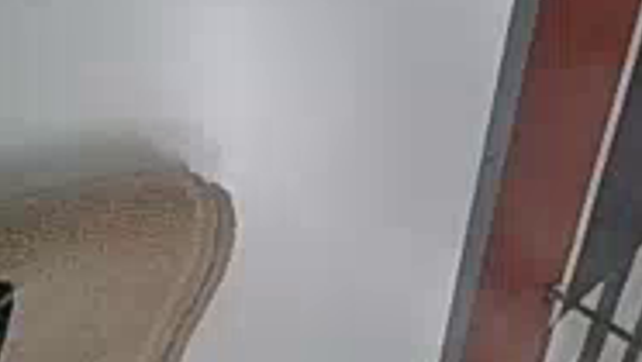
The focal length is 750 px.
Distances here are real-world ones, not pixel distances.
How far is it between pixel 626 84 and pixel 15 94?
3.26 m

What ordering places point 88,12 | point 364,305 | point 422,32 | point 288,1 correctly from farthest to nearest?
1. point 364,305
2. point 422,32
3. point 288,1
4. point 88,12

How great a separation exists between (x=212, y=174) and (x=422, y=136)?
0.17 meters

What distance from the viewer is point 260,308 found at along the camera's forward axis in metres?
0.45

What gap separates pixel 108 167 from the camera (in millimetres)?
321

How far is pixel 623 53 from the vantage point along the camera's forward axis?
302.0 cm

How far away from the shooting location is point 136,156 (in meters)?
0.33

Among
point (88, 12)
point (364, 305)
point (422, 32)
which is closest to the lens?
point (88, 12)

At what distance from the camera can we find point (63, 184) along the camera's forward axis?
0.30 metres

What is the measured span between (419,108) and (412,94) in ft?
0.04

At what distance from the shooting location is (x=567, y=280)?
148.69 inches

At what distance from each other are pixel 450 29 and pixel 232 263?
0.623 ft

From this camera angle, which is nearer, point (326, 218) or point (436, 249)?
point (326, 218)

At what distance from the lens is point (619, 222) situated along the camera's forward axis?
3955 millimetres

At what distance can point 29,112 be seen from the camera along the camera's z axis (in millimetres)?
283

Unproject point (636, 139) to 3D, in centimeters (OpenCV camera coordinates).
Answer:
(150.9, -20.2, 358.2)

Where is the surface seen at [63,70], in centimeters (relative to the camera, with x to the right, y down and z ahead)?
(-9.9, -4.3, 28.5)

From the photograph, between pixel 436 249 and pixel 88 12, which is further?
pixel 436 249

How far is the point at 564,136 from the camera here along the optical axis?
9.728 ft

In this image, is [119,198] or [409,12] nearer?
[119,198]

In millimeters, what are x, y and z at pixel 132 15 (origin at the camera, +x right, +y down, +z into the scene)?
(-76, -67, 295)

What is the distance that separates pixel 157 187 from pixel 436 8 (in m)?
0.21

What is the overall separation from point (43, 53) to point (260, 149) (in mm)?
135
